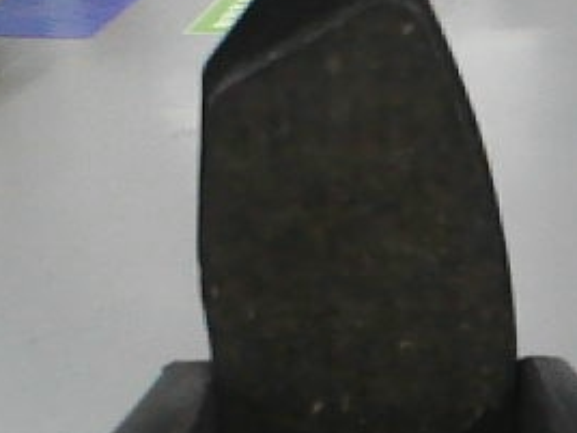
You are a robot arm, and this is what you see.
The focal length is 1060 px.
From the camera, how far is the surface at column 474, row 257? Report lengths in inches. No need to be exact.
Somewhere near 5 in.
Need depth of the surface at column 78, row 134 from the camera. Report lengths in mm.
Roughly 3055 mm from the viewpoint.
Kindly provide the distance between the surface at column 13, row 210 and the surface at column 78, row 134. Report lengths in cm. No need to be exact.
Roughly 47 cm.
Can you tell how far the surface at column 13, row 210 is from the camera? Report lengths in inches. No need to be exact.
104 in or so.
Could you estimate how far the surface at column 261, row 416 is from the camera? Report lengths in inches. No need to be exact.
Depth: 5 in.
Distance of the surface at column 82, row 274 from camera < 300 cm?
yes
